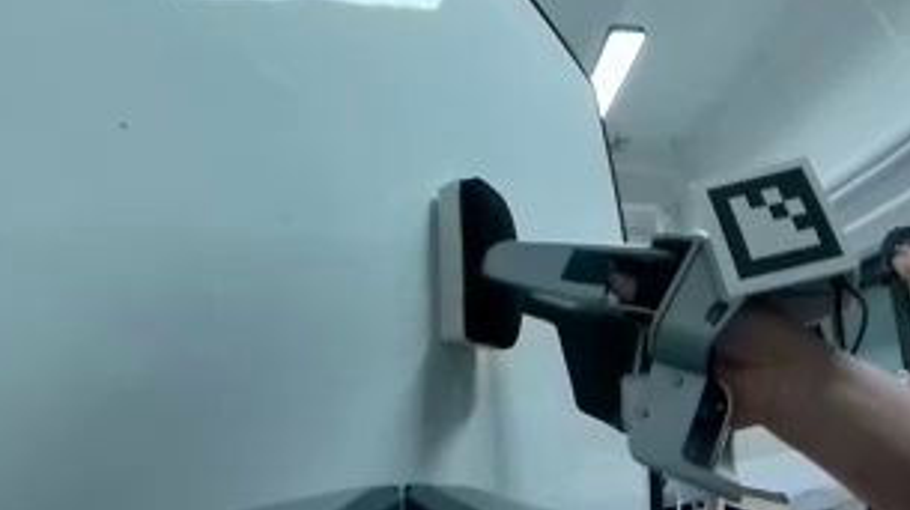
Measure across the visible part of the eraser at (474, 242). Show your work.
Real size: about 10.8 cm
Edges: (470, 180), (481, 347)
Size in the image = sqrt((481 - 470)^2 + (347 - 180)^2) = 167 px
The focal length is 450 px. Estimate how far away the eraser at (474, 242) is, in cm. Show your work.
Depth = focal length * real size / size in the image = 450 * 10.8 / 167 = 29.1 cm
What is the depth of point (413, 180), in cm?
29.5
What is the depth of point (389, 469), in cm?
22.6
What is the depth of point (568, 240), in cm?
50.2
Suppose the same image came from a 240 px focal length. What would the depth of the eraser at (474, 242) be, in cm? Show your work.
Depth = focal length * real size / size in the image = 240 * 10.8 / 167 = 15.5 cm
